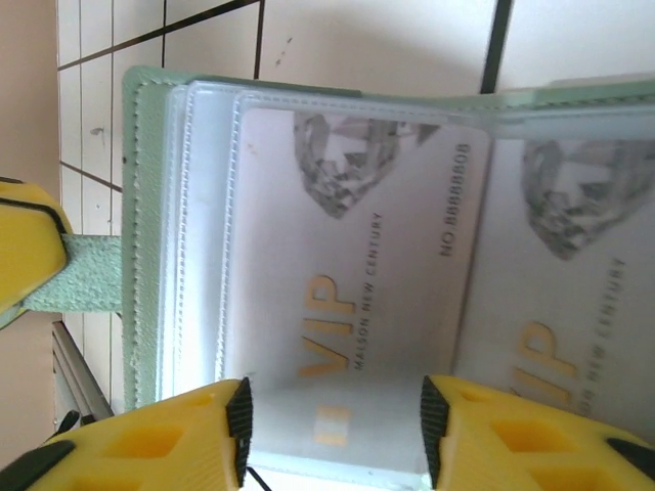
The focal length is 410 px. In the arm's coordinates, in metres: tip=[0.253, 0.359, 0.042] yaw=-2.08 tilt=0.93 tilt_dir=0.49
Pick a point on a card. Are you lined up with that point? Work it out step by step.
Card: pixel (355, 209)
Spot straight below the gripper: (363, 389)
Error right in the image ≈ 0.005 m
Error up in the image ≈ 0.044 m
Image right, in the arm's axes = (cos(yaw), sin(yaw)) = (cos(-2.08), sin(-2.08)) = (-0.487, -0.873)
Image up, in the arm's axes = (-sin(yaw), cos(yaw)) = (0.873, -0.487)
Move = error right * image right + error up * image up = 0.005 * (-0.487, -0.873) + 0.044 * (0.873, -0.487) = (0.036, -0.026) m
New position = tip + move = (0.253, 0.359) + (0.036, -0.026) = (0.289, 0.333) m
Distance to move = sqrt(0.036^2 + (-0.026)^2) = 0.044 m
Lined up (within 0.02 m)? 0.044 >= 0.02, so no
